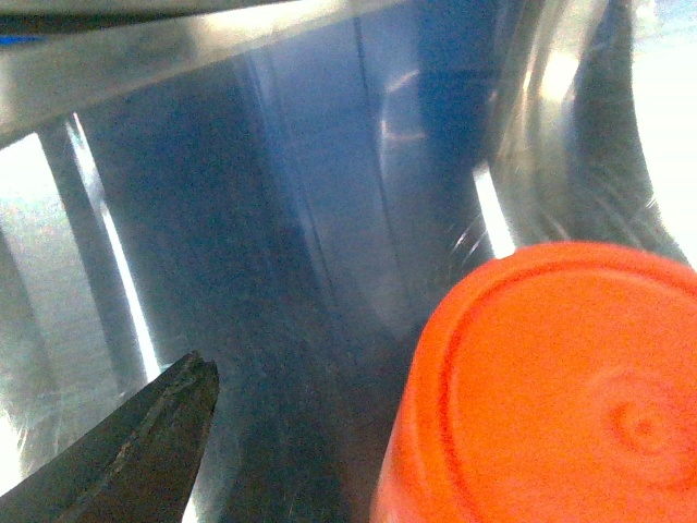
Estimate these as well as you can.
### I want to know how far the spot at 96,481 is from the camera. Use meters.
0.061 m

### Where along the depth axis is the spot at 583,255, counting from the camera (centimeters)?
6.4 cm

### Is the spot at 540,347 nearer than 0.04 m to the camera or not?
No

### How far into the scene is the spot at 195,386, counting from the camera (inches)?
3.4 in

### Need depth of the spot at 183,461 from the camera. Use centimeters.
8.0 cm

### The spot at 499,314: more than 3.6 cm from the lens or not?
Yes

